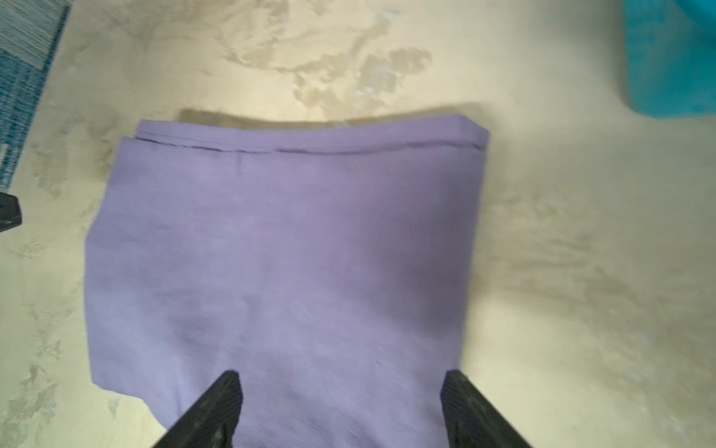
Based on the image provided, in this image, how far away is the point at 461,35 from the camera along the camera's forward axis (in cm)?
23.2

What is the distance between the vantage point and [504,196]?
198 millimetres

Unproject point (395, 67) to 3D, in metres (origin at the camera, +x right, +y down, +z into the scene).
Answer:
(0.031, -0.124, 0.244)

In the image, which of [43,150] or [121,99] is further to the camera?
[43,150]

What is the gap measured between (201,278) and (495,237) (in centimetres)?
21.5

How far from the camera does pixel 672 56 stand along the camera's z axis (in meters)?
0.138

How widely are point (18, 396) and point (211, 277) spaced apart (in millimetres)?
366

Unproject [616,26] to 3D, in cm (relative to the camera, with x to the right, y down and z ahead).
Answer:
(16.9, -12.0, 19.8)

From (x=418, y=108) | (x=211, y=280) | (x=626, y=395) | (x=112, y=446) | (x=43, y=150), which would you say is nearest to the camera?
(x=626, y=395)

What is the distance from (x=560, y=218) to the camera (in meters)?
0.186

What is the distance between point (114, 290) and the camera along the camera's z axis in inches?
9.01

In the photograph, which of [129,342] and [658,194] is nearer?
[658,194]

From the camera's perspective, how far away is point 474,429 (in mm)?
76

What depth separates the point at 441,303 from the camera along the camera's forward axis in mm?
191

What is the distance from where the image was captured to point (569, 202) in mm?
186

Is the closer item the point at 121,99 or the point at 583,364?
the point at 583,364

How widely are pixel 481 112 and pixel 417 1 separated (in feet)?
0.384

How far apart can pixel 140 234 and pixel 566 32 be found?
0.360 metres

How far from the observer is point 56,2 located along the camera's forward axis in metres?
0.503

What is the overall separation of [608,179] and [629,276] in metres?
0.055

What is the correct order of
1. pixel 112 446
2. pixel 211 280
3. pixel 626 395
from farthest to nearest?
pixel 112 446, pixel 211 280, pixel 626 395

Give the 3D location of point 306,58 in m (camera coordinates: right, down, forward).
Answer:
(-0.051, -0.152, 0.277)

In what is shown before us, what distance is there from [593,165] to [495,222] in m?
0.065
